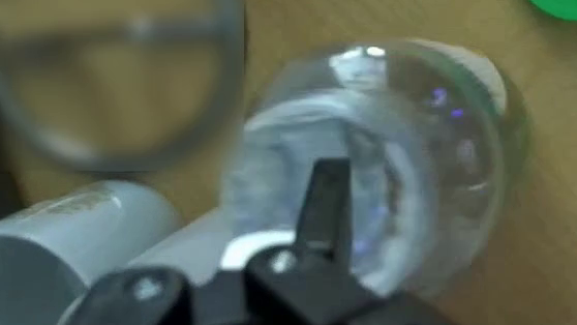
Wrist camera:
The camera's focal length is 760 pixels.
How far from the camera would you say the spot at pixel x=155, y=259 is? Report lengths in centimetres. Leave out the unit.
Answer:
27.3
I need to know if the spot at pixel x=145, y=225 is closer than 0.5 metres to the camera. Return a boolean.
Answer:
True
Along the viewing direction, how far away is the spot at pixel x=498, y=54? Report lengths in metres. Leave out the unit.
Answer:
0.317
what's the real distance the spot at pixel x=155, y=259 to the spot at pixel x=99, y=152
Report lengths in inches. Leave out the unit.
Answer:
5.0
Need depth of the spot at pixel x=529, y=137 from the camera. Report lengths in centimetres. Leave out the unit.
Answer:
32.1
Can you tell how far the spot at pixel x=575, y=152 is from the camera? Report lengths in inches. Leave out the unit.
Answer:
12.5
